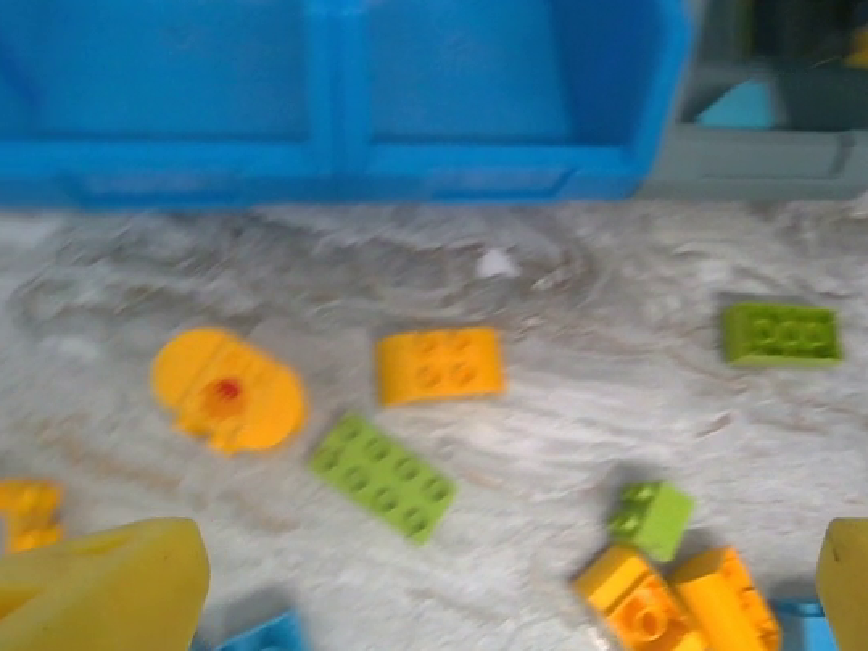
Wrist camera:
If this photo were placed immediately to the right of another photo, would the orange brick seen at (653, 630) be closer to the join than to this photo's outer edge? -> No
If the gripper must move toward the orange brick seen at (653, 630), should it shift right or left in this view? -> Right
